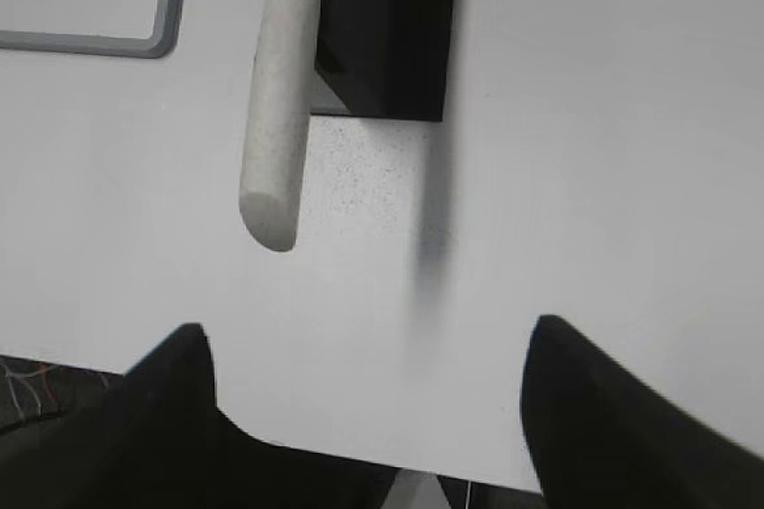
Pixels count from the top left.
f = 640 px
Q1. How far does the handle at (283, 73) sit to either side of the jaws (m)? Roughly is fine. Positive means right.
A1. -0.03

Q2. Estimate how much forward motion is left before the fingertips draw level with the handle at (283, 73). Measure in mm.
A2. 115

